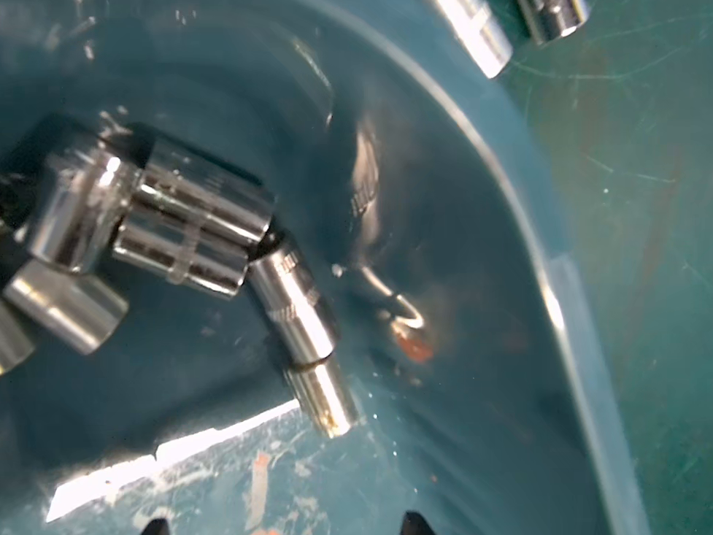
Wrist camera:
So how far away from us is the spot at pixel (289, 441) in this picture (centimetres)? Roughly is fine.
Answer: It's roughly 12 cm from the lens.
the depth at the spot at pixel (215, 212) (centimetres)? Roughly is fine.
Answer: Around 9 cm.
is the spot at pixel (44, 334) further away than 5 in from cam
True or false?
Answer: False
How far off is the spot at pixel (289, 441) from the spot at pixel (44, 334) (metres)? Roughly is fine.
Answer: My estimate is 0.06 m.
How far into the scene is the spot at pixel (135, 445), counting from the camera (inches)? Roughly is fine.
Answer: About 4 in from the camera.
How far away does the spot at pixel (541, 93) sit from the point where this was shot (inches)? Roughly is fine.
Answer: Depth: 5 in.
